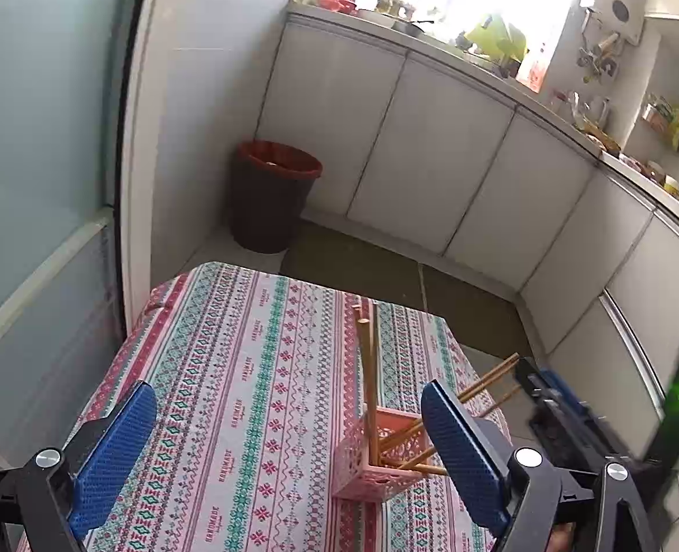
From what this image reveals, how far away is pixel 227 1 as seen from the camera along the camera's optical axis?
0.526 metres

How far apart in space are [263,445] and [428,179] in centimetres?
104.8

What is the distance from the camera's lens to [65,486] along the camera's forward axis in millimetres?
54

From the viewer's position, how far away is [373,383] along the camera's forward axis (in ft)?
0.988

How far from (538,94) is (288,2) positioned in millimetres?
1235

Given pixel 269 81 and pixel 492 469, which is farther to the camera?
pixel 269 81

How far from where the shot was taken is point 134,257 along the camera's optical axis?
1.282 ft

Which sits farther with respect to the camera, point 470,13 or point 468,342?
point 470,13

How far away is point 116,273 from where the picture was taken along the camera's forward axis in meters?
0.362

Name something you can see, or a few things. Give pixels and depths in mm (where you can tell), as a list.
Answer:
- pink perforated plastic basket (368, 460)
- matt printed cloth tablecloth (233, 386): 421 mm

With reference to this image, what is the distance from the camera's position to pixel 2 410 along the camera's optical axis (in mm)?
179

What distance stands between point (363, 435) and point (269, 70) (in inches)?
43.06

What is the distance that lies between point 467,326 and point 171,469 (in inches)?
43.19

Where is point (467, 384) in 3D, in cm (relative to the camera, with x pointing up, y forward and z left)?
(-18.8, 58.3, -23.2)

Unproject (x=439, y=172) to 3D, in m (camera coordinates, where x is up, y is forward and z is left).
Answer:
(0.353, 1.164, -0.351)

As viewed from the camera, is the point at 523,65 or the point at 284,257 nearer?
the point at 284,257

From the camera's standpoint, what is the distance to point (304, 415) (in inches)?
16.71

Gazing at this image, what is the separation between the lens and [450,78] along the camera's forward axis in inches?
38.45
